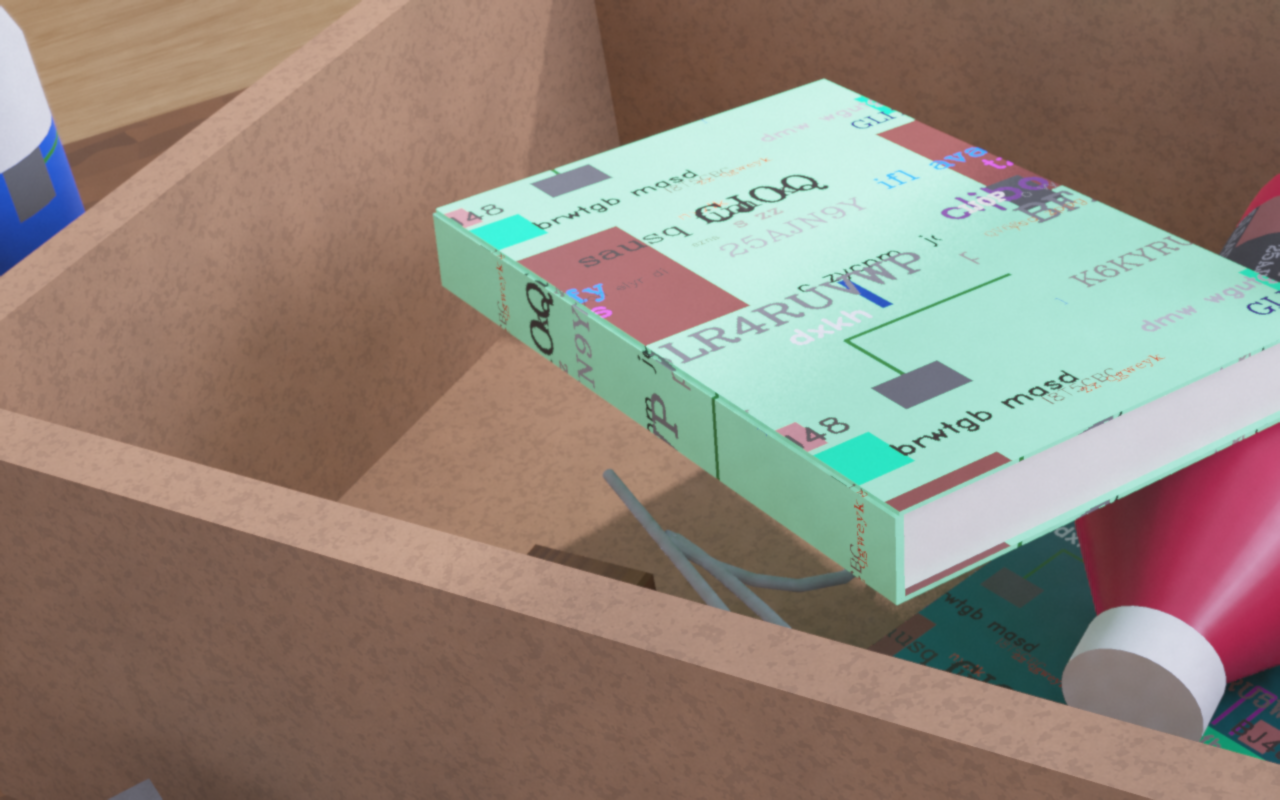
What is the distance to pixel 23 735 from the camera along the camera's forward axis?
1.727ft

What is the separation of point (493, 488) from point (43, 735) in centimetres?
14.9

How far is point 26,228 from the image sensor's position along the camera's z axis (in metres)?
0.58

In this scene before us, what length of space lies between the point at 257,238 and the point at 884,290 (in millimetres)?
179

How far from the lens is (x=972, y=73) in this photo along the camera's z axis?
629 millimetres

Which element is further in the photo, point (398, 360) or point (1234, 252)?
point (398, 360)

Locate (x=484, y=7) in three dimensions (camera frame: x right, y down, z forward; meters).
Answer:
(-0.045, -0.113, 0.638)

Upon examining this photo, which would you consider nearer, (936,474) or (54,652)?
(936,474)

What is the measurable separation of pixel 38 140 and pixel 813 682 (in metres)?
0.31

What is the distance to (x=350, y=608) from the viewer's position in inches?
16.55

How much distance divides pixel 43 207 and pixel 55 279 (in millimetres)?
79

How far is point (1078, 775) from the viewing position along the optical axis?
34.2cm

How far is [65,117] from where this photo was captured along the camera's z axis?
2889mm

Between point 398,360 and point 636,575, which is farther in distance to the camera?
point 398,360

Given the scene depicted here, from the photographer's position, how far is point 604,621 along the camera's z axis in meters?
0.39

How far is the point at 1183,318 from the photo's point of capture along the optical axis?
458 mm

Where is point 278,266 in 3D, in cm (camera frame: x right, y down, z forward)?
(-9.5, -3.5, 58.2)

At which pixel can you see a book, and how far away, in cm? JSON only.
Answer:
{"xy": [875, 326], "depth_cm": 46.4}
